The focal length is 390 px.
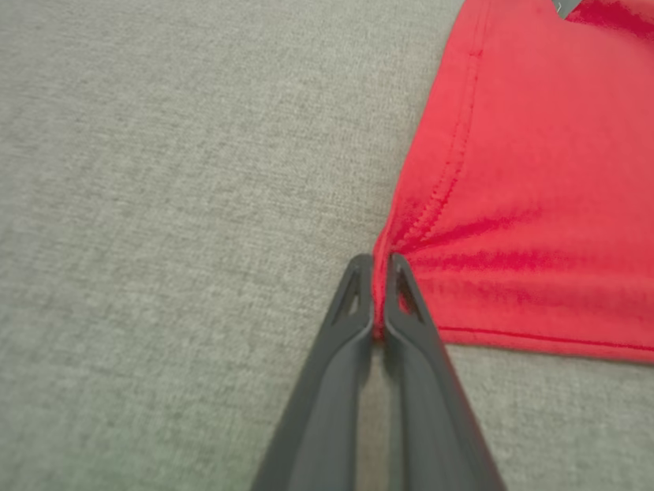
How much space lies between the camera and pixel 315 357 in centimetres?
7.2

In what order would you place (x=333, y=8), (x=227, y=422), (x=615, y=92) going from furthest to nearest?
(x=333, y=8)
(x=615, y=92)
(x=227, y=422)

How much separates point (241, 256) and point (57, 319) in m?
0.04

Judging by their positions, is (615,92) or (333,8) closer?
(615,92)

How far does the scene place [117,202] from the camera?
11.1cm

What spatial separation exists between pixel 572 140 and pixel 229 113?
0.416ft

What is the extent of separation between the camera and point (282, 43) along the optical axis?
0.17 m

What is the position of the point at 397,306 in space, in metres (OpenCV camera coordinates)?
(0.016, 0.013, 0.083)

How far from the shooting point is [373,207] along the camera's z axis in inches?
4.50

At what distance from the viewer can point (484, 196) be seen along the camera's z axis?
11.6 cm

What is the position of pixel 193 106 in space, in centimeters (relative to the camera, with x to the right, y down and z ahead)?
(-4.6, -4.9, 13.8)

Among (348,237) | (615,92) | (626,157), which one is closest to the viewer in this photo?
(348,237)

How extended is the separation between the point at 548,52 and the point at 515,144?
82mm

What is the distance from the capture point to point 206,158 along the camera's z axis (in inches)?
4.81

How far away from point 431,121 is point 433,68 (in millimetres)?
45

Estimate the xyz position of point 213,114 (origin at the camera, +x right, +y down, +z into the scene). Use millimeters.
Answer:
(-38, -45, 135)

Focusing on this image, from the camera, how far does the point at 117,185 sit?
114mm

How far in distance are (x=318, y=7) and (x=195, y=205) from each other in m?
0.14

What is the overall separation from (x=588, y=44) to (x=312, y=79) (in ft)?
0.50

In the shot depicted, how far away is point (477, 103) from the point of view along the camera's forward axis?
0.15 m

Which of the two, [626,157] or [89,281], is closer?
[89,281]

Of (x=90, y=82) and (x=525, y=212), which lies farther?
(x=90, y=82)

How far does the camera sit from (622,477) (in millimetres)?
74
